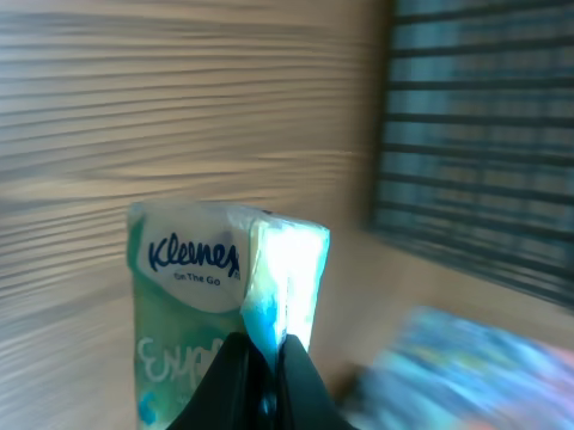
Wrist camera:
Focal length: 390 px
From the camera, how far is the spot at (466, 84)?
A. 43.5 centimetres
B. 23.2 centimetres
A

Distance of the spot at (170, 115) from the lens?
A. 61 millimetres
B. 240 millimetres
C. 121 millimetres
B

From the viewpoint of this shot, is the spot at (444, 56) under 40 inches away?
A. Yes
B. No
A

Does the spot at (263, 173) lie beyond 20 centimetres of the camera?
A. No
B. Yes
B

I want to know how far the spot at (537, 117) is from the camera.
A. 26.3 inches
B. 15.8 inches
B

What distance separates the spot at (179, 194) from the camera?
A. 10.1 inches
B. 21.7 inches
A

